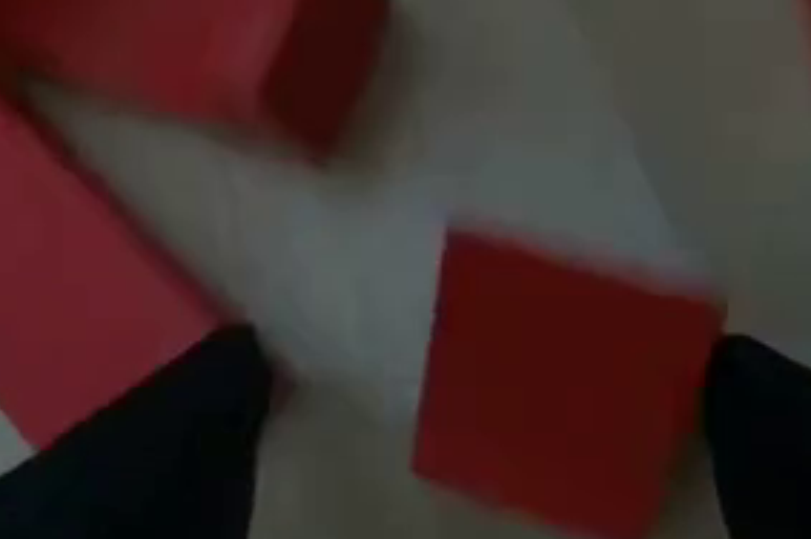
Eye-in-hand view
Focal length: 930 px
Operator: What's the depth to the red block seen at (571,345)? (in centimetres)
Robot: The distance between the lens and the red block seen at (571,345) is 10.0 cm.
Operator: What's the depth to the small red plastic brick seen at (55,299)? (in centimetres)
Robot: The distance between the lens and the small red plastic brick seen at (55,299) is 12.8 cm.
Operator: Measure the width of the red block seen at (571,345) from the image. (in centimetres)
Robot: The width across the red block seen at (571,345) works out to 2.9 cm.
